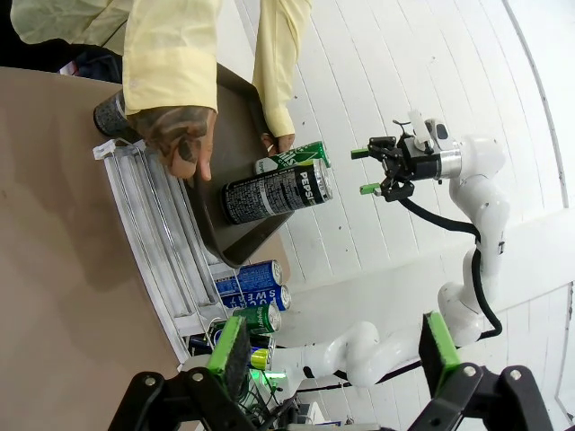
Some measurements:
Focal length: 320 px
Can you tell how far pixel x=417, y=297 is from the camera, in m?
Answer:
1.924 meters, roughly.
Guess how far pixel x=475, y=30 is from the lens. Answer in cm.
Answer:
Approximately 151.2 centimeters.
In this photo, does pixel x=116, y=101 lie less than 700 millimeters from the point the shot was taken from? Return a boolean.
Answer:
true
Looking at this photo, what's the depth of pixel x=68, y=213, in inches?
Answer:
13.9 inches.
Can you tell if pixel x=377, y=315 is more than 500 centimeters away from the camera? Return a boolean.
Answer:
false
